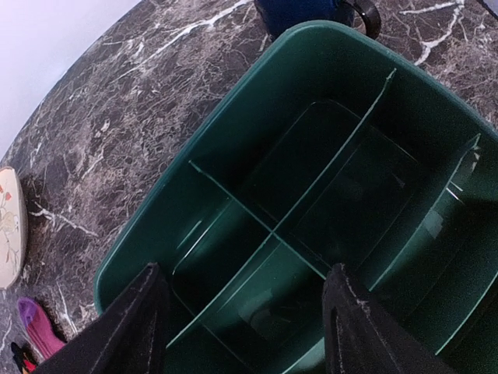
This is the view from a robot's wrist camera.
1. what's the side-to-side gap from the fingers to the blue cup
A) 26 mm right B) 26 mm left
A) 26 mm right
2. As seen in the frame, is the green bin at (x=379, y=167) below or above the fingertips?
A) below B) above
B) above
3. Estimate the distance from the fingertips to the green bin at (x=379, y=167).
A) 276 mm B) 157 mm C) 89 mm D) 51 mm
B) 157 mm
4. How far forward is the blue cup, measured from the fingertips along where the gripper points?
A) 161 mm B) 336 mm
A) 161 mm
